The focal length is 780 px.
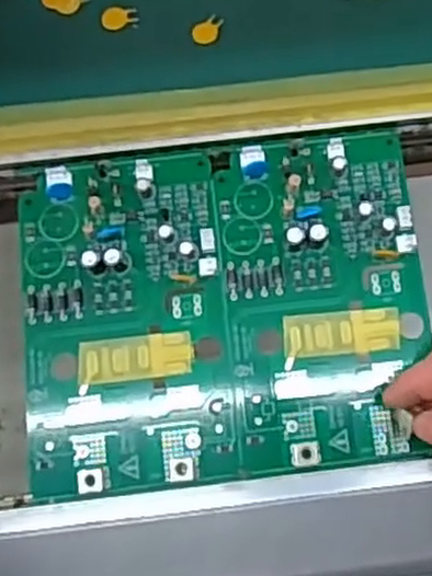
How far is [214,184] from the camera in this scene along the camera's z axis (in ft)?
1.284

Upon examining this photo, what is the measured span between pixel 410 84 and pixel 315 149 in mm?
61

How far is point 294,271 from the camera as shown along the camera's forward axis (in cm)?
38.1

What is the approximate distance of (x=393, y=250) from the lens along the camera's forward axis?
1.236 feet

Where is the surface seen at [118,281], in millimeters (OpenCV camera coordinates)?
(-47, -4, 385)

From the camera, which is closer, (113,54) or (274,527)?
(274,527)

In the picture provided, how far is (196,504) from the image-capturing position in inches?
14.25

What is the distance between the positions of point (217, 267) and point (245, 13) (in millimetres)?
135

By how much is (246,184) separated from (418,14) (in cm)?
12.8

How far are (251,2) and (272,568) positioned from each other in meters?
0.278

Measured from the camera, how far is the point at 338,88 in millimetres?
385

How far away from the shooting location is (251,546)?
14.28 inches

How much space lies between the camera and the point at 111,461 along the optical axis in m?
0.372

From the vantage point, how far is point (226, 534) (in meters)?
0.361

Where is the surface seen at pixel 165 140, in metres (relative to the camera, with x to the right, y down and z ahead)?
(-0.026, -0.075, 0.390)

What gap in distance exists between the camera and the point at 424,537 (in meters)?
0.358

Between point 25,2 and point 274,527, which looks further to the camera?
point 25,2

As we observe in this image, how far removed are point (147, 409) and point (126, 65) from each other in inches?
6.79

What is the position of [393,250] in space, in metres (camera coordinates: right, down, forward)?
(0.087, -0.019, 0.377)

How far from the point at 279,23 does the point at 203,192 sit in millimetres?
97
